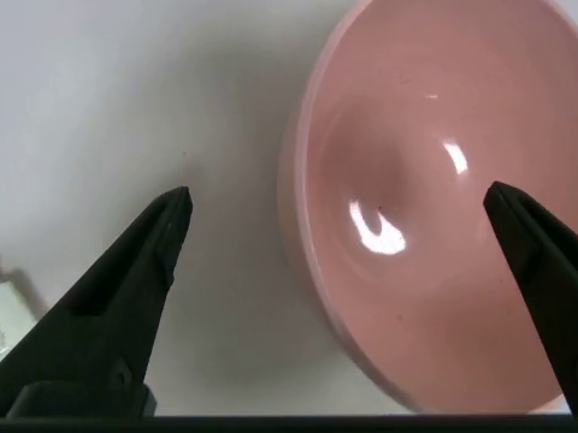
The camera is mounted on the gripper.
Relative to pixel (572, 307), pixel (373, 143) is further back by 10 centimetres.
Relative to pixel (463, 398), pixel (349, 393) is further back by 6 centimetres.
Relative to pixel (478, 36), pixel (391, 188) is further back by 3 centimetres.
